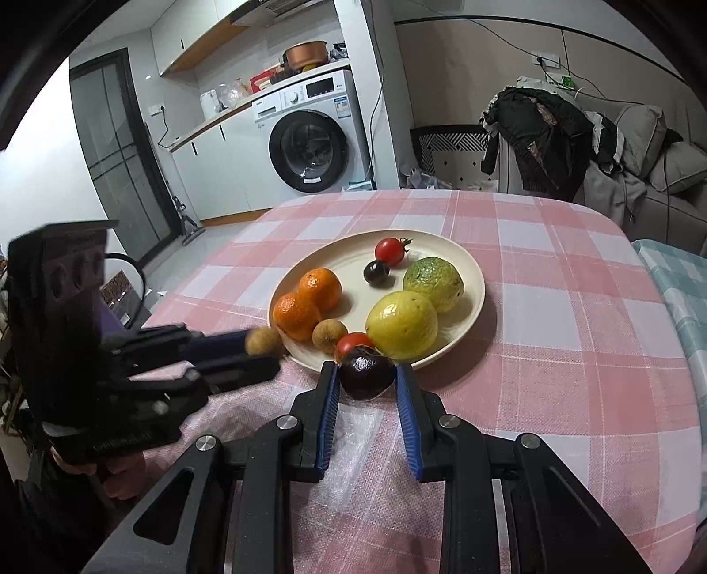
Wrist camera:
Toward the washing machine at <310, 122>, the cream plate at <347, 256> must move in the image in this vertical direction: up.
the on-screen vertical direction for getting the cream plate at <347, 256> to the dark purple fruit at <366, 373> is down
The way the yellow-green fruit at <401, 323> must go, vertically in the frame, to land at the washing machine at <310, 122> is up.
